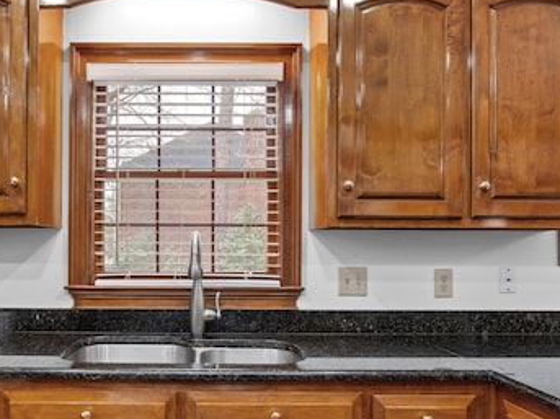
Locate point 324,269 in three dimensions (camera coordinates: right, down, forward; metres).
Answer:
(0.17, 0.24, 2.58)

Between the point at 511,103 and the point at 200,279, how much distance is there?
1.23m

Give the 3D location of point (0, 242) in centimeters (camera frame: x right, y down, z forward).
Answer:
(-110, 13, 243)

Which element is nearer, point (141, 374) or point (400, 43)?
point (141, 374)

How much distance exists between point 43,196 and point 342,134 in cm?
108

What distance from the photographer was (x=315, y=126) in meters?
2.49

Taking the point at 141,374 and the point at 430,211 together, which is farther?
the point at 430,211

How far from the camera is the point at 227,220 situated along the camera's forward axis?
2666mm

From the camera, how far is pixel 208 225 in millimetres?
2656

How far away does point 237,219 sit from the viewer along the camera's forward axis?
2.67 metres

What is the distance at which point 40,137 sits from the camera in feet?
7.07

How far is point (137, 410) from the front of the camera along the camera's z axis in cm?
181

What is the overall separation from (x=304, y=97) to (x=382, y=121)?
0.49 m

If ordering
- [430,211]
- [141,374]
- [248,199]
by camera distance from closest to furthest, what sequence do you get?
[141,374], [430,211], [248,199]

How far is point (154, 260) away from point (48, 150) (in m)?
0.62

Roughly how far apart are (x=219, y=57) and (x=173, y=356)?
1.21m

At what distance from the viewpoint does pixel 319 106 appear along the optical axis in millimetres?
2469

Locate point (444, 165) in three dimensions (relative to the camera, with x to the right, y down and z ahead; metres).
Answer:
(0.55, -0.15, 2.28)

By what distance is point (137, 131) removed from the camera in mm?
2615

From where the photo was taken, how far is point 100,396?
180 cm

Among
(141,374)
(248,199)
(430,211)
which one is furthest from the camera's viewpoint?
(248,199)

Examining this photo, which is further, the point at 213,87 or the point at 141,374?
the point at 213,87

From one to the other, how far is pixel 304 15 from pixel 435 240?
3.41ft
